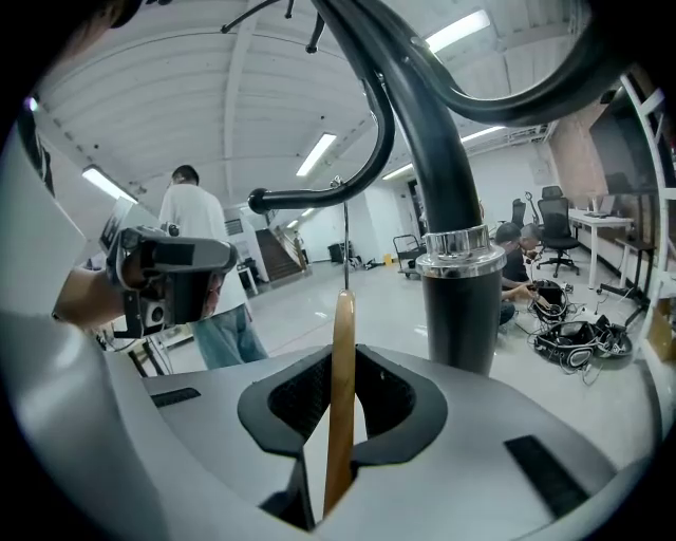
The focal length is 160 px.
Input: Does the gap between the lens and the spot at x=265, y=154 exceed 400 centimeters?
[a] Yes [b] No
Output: b
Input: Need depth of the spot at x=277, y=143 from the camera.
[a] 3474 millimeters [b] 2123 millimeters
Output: b
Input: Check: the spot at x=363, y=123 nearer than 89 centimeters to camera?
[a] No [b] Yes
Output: a
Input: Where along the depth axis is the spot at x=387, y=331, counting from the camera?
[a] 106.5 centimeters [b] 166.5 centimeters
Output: b
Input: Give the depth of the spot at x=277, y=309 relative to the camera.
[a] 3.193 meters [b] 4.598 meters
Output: a
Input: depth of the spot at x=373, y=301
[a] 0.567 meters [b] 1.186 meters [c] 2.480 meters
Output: c
